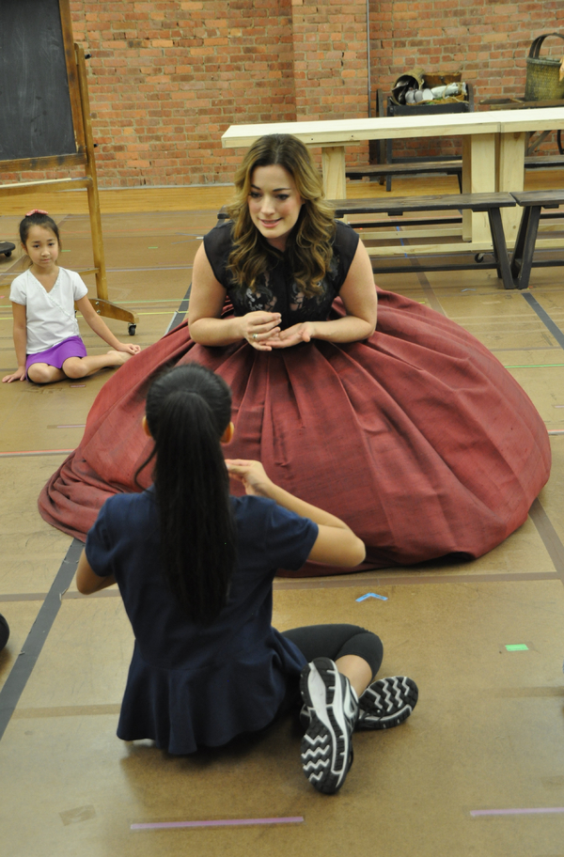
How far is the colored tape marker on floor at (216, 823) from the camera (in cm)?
147.6
